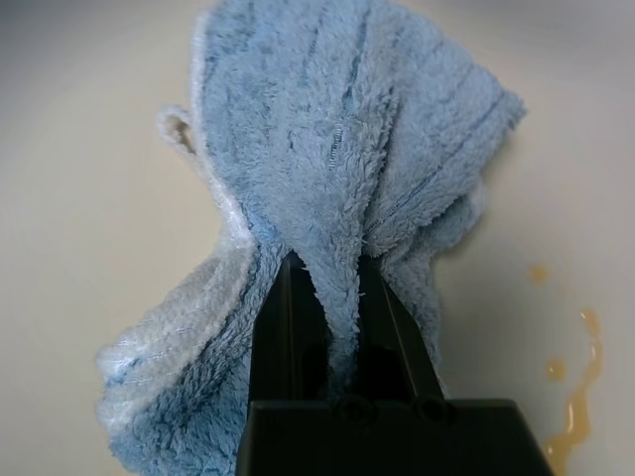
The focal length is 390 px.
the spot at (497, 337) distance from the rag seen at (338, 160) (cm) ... 10.4
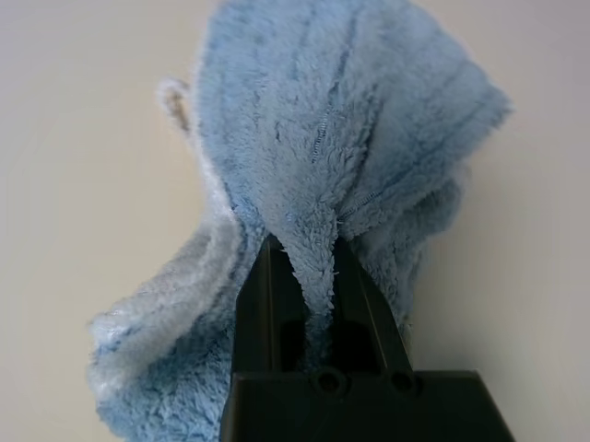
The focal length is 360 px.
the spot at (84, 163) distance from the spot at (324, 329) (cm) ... 15.4
